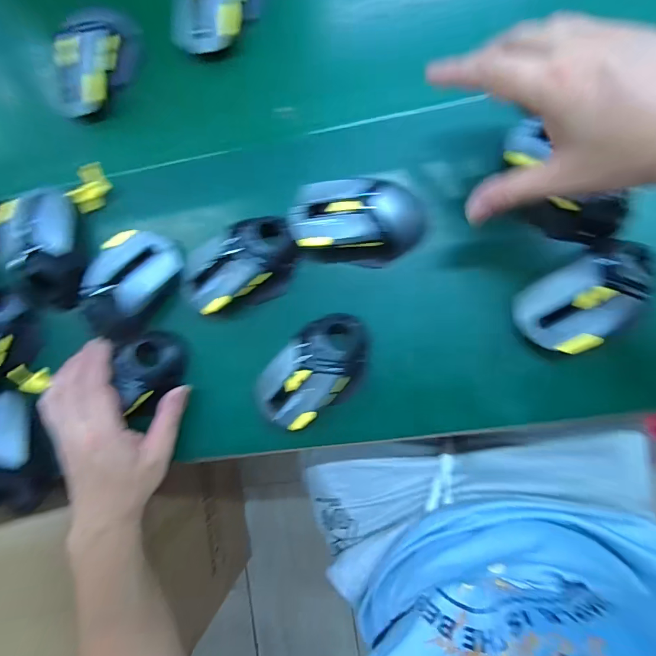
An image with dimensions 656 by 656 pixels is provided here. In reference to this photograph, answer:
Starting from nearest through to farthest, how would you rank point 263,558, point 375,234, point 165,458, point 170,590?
point 375,234, point 165,458, point 170,590, point 263,558

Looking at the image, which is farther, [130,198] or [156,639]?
[130,198]

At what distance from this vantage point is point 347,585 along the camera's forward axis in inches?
17.09

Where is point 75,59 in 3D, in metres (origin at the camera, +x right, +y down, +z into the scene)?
(-0.246, -0.261, 0.360)

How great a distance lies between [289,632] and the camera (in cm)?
107.0

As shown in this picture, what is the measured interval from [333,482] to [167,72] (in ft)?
1.682

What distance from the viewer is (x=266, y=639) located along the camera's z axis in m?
1.065

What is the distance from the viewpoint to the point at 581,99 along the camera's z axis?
20.1 cm

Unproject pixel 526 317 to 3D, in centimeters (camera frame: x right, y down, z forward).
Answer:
(16.8, -0.9, 31.3)

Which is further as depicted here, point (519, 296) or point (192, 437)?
point (192, 437)

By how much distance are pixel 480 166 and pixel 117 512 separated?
471mm

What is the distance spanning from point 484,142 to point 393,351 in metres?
0.222

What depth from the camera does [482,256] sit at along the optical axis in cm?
32.9

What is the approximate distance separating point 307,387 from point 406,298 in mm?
123

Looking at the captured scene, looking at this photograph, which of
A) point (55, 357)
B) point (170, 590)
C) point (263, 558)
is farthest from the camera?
point (263, 558)

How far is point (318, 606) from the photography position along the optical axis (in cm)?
107.6

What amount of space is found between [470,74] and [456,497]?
1.322 ft

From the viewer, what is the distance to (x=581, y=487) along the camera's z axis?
39.7 centimetres

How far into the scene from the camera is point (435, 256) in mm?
339

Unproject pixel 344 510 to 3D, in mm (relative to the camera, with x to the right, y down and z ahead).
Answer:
(20, 225, 457)

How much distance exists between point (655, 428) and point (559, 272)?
909 millimetres

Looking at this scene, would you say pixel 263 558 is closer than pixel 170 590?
No

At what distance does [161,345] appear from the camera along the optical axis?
35.6 centimetres
